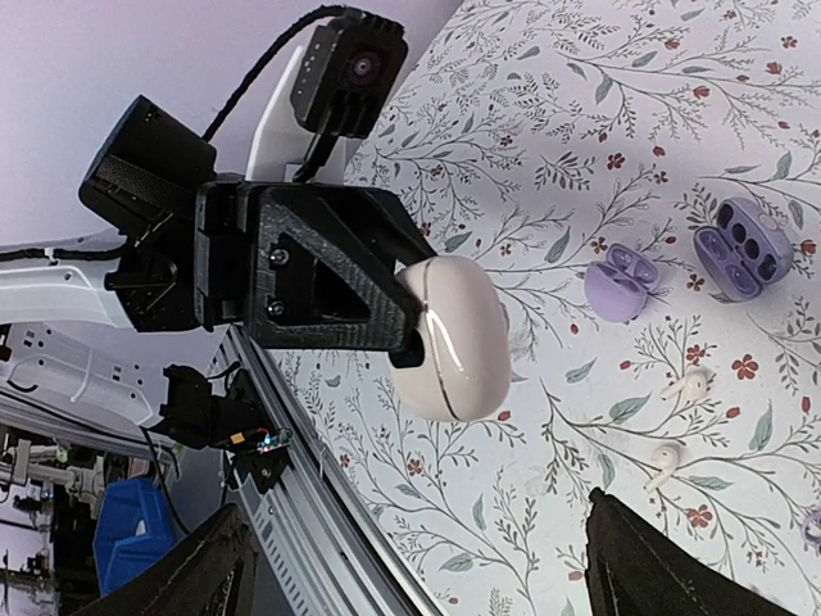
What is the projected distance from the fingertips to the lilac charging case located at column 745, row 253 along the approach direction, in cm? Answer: 14.9 cm along the approach axis.
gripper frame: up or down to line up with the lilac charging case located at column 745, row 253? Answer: It's up in the gripper's frame.
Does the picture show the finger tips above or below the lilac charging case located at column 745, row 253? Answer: The finger tips appear below the lilac charging case located at column 745, row 253 in the picture.
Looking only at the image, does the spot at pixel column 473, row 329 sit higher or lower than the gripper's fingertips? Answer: In the image, the spot at pixel column 473, row 329 appears higher than the gripper's fingertips.
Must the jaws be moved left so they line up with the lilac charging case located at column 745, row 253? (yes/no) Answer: No
